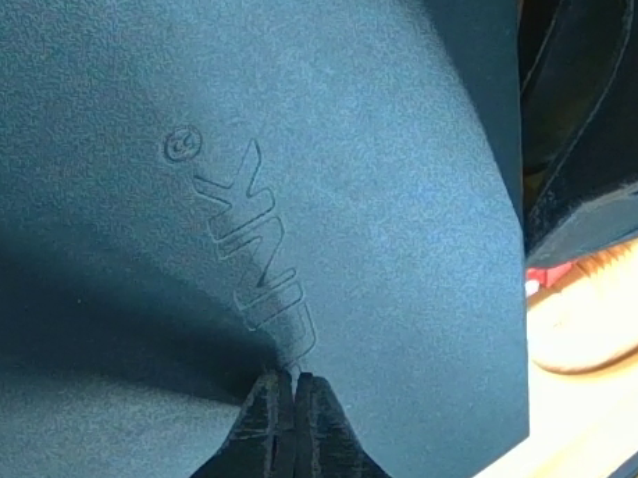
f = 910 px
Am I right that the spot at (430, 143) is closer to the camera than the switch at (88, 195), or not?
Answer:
No.
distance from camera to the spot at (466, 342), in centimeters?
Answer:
Looks like 17.5 cm.
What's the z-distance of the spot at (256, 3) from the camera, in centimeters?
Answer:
It's about 10.8 cm away.
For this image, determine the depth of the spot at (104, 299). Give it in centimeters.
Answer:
The camera is 11.9 cm from the spot at (104, 299).
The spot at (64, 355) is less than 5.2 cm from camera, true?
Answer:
No.
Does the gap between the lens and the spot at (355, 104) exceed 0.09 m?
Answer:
Yes.
